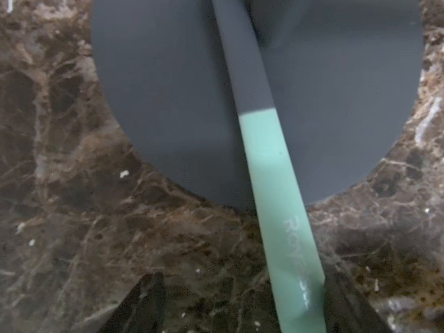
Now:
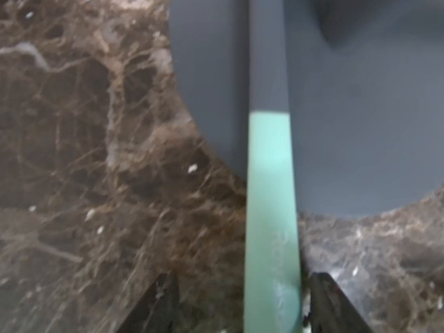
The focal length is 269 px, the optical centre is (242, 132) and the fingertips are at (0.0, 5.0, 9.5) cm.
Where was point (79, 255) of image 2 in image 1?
[11, 269]
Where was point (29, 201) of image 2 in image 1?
out of view
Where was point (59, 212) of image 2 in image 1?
out of view
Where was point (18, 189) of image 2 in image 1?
out of view
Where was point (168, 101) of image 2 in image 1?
[96, 108]
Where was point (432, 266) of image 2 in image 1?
[368, 251]
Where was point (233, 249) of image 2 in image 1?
[169, 250]
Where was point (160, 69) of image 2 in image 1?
[86, 77]
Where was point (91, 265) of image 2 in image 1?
[25, 278]
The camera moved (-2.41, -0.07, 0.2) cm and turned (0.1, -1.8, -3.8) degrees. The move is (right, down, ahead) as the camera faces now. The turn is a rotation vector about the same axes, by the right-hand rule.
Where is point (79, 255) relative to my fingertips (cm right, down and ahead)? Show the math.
In image 1: (11, 269)
Lens distortion: small
With the camera's turn undone = (11, 269) rotated by (-0.1, 1.8, 3.8) degrees = (17, 251)
Disparity in x = 17 - 79 = -62 px
Pixels from centre = 17 - 242 = -225 px
Depth = (focal length * move right - pixels from centre * move ahead) / disparity = (269 * (-2.41) - (-225) * 0.2) / (-62) = (-648.29 - (-45)) / (-62) = -603.29 / (-62) = 9.7 cm
Right of the camera: about -5.9 cm
Down from the camera: about 4.2 cm
Offset = (right, down, depth) - fingertips = (-5.9, 4.2, 9.7) - (0.0, 5.0, 9.5) = (-5.9, -0.8, 0.2) cm
If I closed now, would that point be between the fingertips? no
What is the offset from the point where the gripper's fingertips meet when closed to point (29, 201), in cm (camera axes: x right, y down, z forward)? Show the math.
In image 1: out of view, so can't triangulate
Estimated depth: about 9.7 cm
Right of the camera: about -7.7 cm
Down from the camera: about 2.3 cm
Offset = (right, down, depth) - fingertips = (-7.7, 2.3, 9.7) - (0.0, 5.0, 9.5) = (-7.7, -2.7, 0.2) cm
If I closed now, would that point be between the fingertips? no
